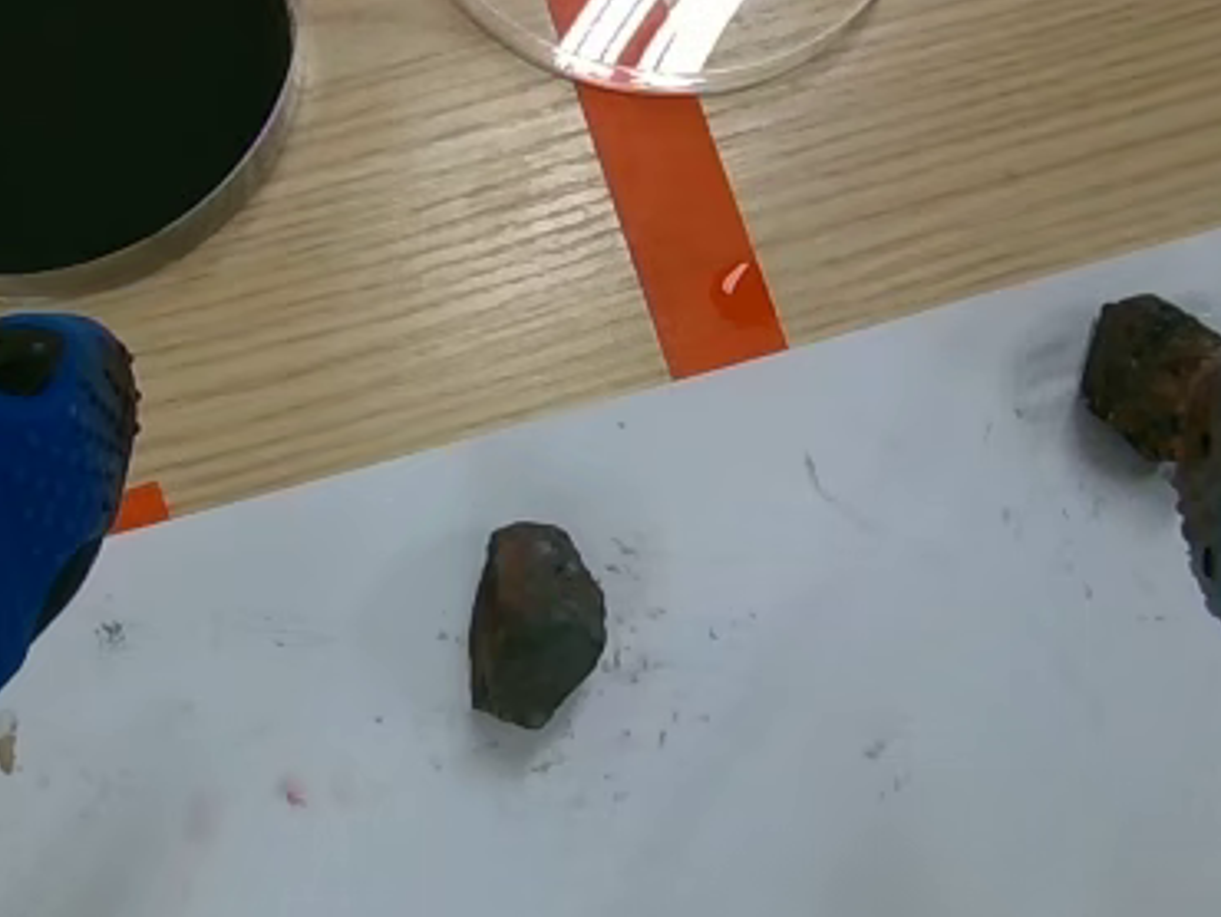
the dark reddish-brown mineral at (539, 625) - width (mm):
19
distance from camera to the white paper sheet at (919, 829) (mm):
194
the dark reddish-brown mineral at (539, 625) estimated length (mm):
29
the dark reddish-brown mineral at (539, 625) distance from lens (mm):
180
